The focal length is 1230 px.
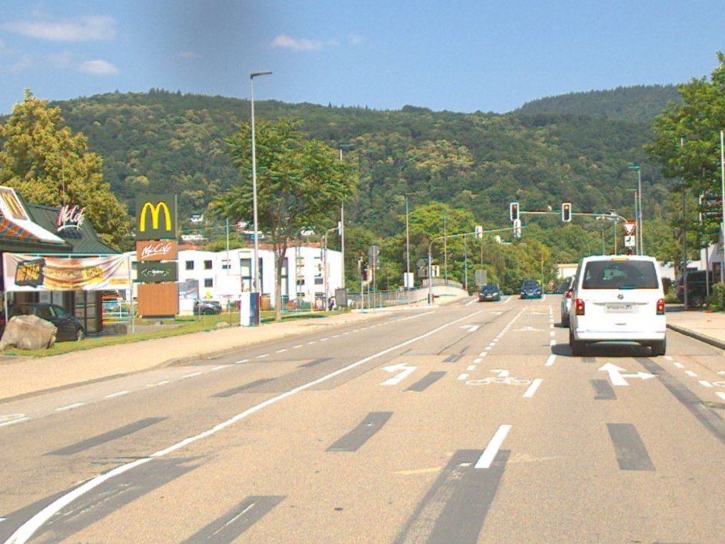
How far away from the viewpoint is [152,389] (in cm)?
1924

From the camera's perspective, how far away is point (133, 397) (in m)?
17.8

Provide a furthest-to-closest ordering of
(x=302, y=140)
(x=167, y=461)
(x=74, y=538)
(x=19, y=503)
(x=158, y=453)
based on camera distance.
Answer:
(x=302, y=140) → (x=158, y=453) → (x=167, y=461) → (x=19, y=503) → (x=74, y=538)

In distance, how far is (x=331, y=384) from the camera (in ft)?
59.7

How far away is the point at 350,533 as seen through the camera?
7.42 metres

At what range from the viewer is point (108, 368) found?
24708 millimetres

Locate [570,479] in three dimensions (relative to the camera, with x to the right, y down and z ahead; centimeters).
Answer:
(157, 149, 919)

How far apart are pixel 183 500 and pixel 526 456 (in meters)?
3.14

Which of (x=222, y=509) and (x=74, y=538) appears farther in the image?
(x=222, y=509)

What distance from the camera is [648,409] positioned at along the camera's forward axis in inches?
552

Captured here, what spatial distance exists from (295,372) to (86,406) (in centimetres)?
494

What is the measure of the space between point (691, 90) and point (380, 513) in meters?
48.1

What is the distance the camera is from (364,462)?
10.4m

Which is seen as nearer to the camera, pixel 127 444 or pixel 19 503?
pixel 19 503

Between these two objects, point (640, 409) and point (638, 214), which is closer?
point (640, 409)

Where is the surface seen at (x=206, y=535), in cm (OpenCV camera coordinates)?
(-94, 150, 742)

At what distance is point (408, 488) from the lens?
8.94 metres

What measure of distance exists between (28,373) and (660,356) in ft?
38.5

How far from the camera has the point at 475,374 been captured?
19.1 m

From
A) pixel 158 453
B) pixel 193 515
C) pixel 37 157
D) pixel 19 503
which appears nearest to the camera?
pixel 193 515

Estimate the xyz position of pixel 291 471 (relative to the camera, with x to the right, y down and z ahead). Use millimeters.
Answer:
(-560, 1513, 9825)

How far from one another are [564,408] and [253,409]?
3.78 m

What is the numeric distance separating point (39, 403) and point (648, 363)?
394 inches
